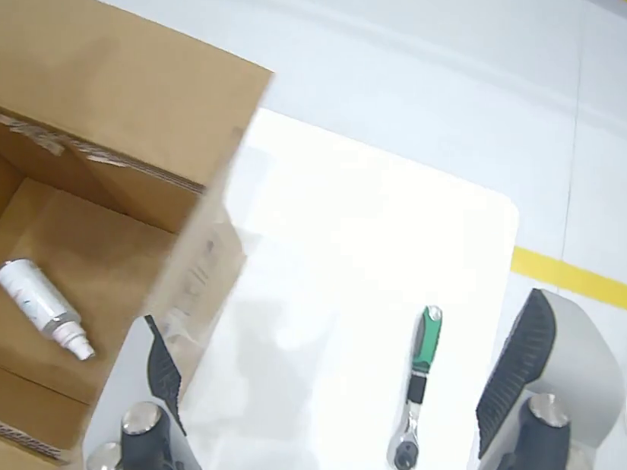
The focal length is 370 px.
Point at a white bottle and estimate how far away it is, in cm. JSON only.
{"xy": [42, 303], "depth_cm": 38.5}
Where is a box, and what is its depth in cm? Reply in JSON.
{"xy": [65, 130], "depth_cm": 29.7}
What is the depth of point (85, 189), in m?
0.408
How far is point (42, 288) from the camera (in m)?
0.390
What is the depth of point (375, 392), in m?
0.445
